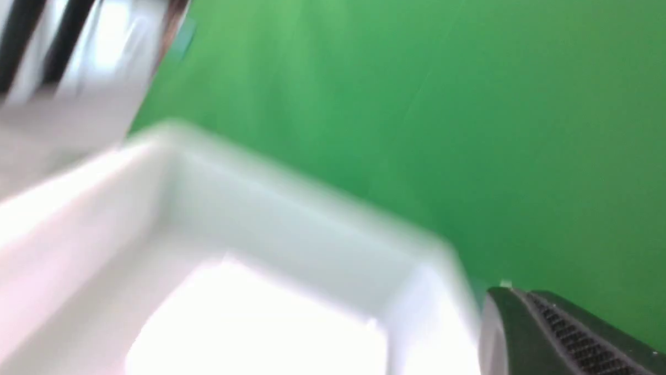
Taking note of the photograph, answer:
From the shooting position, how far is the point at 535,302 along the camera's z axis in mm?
105

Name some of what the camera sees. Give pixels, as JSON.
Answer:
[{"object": "white tub", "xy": [268, 218]}]

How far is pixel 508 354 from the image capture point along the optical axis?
0.281ft

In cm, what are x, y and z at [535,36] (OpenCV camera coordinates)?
(20.2, -15.2, 50.1)

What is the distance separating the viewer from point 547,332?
0.093 metres

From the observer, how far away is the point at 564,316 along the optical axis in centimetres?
9.8

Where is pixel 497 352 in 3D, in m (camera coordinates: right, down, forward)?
(0.029, 0.029, 0.089)

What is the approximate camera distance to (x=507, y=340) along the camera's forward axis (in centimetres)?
9.0

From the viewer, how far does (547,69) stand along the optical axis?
50.2cm

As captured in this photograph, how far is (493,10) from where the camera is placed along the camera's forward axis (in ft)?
1.626

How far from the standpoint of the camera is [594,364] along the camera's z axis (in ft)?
0.272
